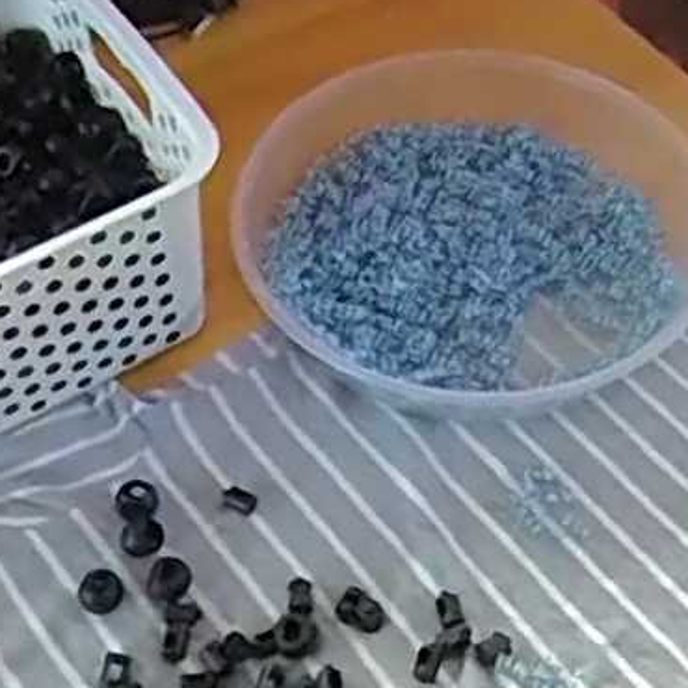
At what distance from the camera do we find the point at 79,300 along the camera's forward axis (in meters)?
0.49

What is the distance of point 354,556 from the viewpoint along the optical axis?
1.648 ft

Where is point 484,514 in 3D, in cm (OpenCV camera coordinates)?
(6.1, 7.3, 51.4)

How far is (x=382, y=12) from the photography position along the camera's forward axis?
746mm

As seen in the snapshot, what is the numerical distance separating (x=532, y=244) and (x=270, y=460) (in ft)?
0.57

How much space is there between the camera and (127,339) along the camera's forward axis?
1.757ft

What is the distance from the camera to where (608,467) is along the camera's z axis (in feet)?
1.73

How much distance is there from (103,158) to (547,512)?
0.27 meters

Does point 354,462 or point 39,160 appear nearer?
point 354,462

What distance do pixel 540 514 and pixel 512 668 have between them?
0.237ft

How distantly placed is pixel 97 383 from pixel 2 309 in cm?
8.4

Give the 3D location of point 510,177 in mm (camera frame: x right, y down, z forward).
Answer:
(87, -87, 623)

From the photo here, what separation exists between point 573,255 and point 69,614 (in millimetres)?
291

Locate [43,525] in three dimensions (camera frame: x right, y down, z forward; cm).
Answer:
(-12.7, 7.7, 51.0)

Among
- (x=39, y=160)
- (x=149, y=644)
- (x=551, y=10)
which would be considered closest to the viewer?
(x=149, y=644)

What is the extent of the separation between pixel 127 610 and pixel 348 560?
9.3 centimetres

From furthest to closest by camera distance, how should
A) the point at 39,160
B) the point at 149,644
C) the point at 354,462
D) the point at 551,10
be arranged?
1. the point at 551,10
2. the point at 39,160
3. the point at 354,462
4. the point at 149,644

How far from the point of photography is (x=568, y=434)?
0.54 metres

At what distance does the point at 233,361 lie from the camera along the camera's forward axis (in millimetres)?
562

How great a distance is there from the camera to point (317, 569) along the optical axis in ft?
1.64

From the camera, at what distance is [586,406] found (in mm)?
540

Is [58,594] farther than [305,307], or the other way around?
[305,307]

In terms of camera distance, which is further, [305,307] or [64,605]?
[305,307]
